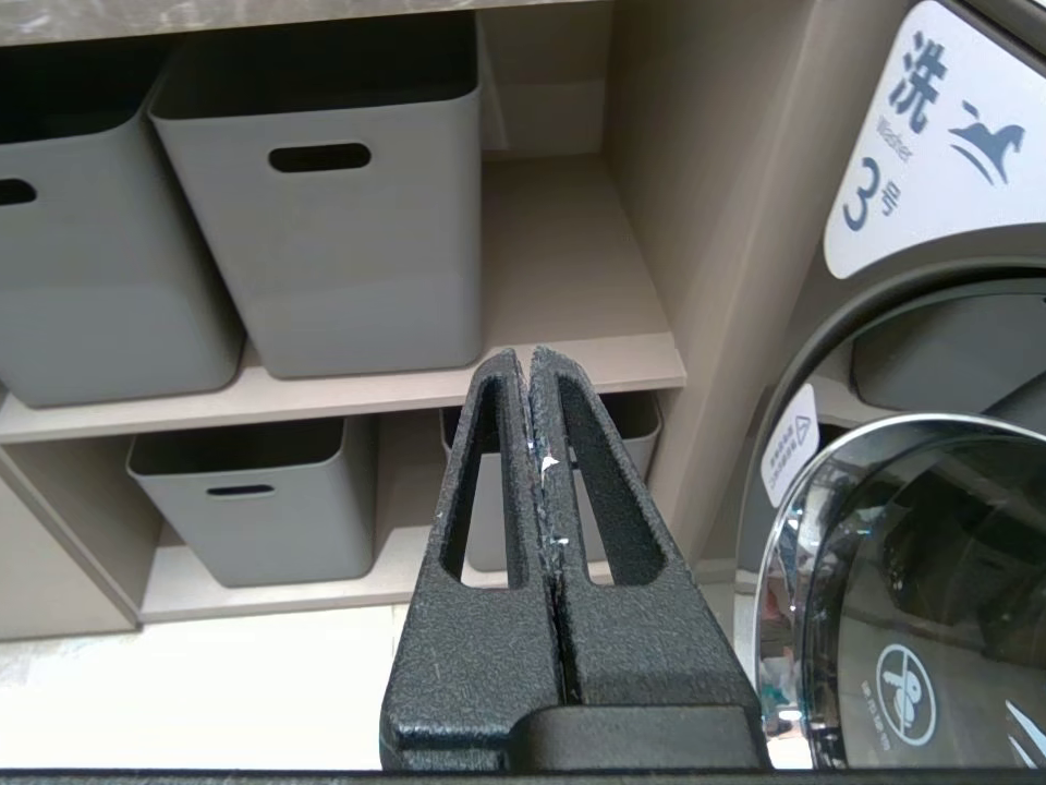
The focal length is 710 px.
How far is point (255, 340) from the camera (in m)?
0.698
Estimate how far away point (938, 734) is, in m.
0.372
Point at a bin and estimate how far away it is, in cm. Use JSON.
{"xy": [356, 252], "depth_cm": 61.0}
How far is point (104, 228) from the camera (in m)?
0.564
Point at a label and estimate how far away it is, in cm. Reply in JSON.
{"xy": [792, 445], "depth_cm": 48.6}
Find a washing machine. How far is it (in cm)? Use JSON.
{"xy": [913, 541], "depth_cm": 40.1}
